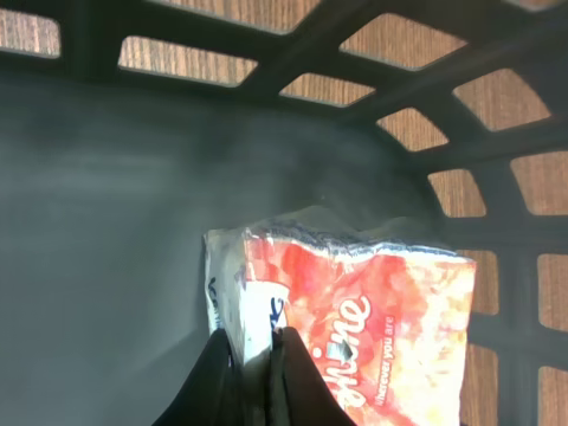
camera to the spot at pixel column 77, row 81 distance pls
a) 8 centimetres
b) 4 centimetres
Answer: a
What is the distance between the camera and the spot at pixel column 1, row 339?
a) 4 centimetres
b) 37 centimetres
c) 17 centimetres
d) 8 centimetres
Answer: d
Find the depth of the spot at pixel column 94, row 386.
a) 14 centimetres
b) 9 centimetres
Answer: b
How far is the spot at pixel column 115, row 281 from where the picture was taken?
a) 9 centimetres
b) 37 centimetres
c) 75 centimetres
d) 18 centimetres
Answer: a
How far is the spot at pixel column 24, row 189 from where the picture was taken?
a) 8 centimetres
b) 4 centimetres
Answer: a
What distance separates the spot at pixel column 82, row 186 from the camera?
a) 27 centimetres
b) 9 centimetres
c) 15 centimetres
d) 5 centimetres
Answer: b
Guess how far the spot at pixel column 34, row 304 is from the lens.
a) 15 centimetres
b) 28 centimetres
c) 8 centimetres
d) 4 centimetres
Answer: c
